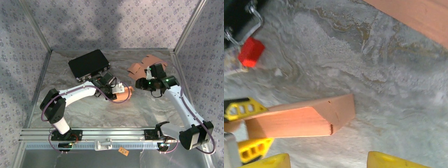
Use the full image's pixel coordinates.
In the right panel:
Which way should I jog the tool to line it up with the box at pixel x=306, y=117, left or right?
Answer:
left
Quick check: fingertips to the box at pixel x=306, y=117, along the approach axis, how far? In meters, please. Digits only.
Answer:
0.098
